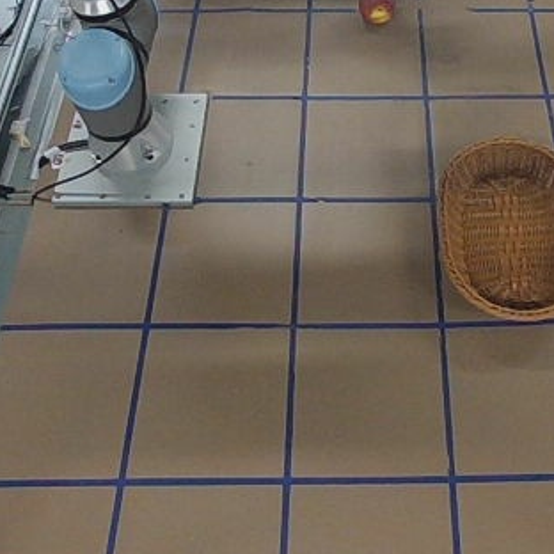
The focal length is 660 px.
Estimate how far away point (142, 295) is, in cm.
109.3
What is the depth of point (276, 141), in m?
1.253
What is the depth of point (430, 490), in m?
0.939
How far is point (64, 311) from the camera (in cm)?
107.9
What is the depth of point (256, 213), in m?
1.170
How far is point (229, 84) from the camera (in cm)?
131.8
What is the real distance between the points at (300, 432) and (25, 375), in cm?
44.4
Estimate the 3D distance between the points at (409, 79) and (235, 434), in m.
0.758
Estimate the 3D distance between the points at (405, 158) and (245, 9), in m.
0.521
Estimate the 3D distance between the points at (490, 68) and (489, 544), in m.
0.886
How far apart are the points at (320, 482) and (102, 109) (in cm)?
66.9
